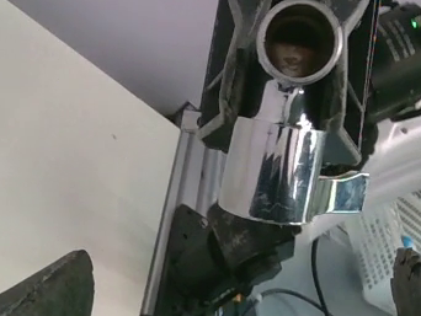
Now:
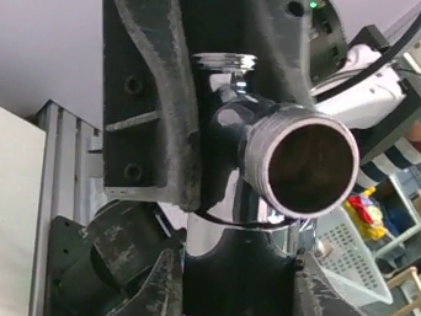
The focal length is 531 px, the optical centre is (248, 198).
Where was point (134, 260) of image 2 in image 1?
[246, 243]
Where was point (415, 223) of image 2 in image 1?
out of view
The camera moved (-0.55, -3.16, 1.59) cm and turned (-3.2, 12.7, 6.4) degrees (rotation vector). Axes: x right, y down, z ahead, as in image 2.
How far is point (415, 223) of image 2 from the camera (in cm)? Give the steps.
Same point in image 1: out of view, so can't triangulate
Depth by eye ≈ 414.5 cm
